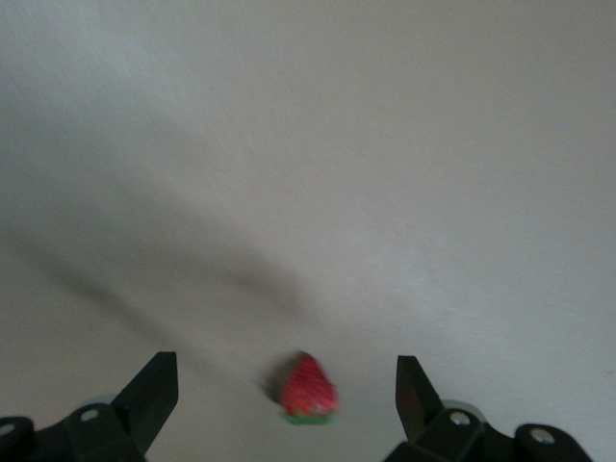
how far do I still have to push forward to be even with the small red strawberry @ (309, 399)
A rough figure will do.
~3 centimetres

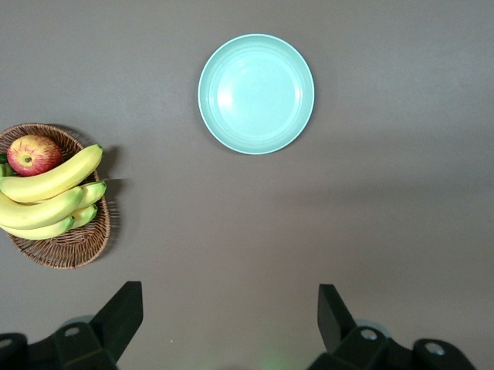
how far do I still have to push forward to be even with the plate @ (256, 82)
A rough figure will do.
~38 centimetres

